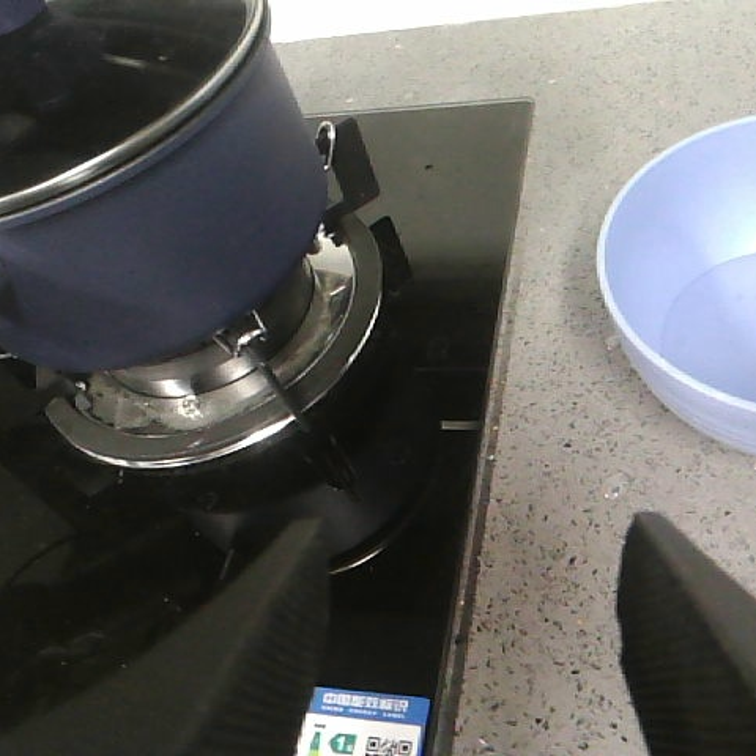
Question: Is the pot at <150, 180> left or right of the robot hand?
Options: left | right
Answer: left

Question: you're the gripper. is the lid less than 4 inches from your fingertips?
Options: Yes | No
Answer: No

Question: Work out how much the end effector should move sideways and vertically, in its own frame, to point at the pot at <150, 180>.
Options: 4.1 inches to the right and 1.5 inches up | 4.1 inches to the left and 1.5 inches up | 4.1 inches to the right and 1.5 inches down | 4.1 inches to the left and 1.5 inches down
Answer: 4.1 inches to the left and 1.5 inches up

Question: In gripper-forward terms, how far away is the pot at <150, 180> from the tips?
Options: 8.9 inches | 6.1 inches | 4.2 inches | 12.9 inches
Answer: 6.1 inches

